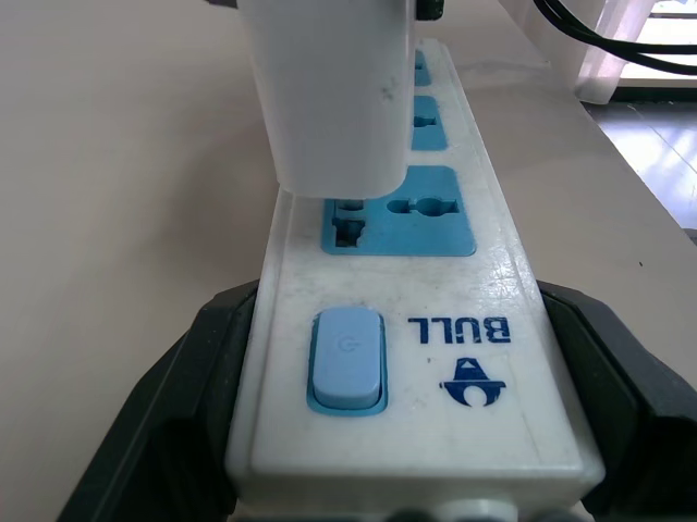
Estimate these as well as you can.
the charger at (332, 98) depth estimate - 6 cm.
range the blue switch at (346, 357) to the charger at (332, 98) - 4 cm.
